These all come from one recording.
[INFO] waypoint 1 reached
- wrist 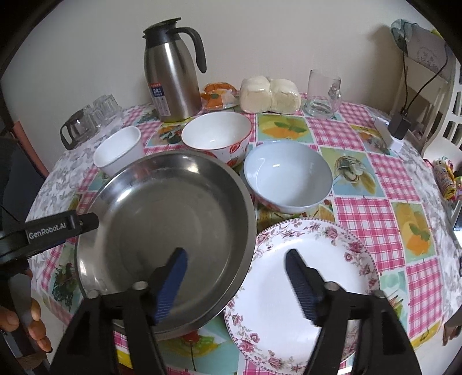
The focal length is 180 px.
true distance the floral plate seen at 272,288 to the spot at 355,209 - 17.3 cm
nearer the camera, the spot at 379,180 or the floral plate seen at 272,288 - the floral plate seen at 272,288
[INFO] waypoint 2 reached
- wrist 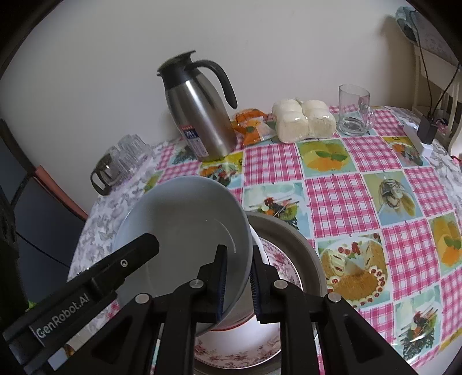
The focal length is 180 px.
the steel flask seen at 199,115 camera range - 34.5 cm
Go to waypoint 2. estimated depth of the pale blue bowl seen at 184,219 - 15.2 cm
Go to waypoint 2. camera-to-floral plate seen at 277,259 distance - 20.6 cm
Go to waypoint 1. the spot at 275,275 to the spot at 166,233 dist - 13.7 cm
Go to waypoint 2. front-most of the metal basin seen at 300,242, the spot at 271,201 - the metal basin seen at 300,242
